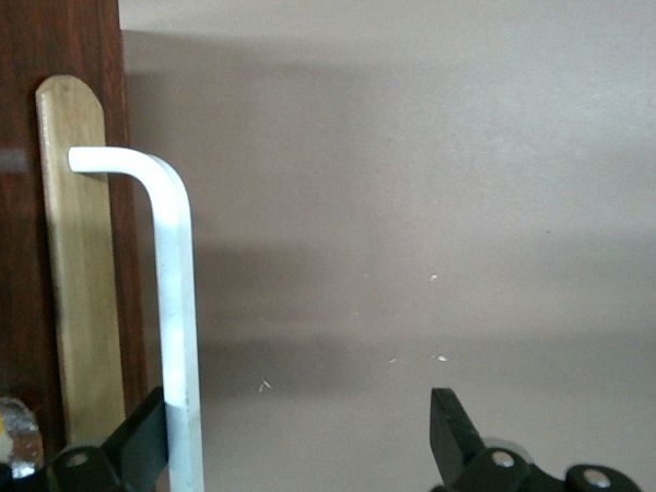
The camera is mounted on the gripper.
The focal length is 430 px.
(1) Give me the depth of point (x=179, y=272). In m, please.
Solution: ~0.129 m
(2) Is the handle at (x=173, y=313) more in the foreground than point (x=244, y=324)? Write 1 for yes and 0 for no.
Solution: 1
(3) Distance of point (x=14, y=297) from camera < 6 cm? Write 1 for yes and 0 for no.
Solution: 0
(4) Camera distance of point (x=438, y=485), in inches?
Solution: ~3.5 in
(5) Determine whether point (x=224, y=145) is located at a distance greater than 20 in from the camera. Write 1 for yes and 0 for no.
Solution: 0
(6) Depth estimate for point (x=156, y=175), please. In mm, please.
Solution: ~128 mm
